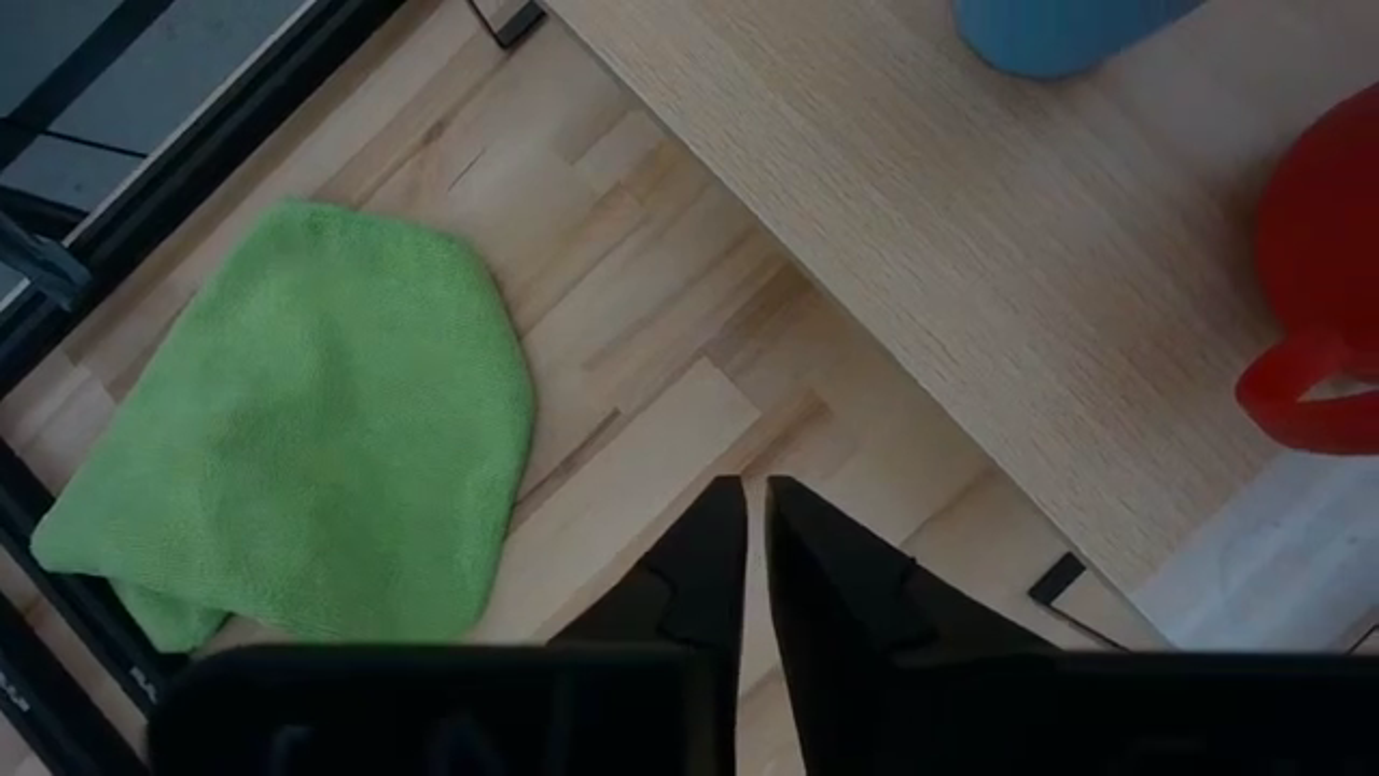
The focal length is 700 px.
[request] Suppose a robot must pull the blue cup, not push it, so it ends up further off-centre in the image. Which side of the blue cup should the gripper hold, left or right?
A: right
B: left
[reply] A
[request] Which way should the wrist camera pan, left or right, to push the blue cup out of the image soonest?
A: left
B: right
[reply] A
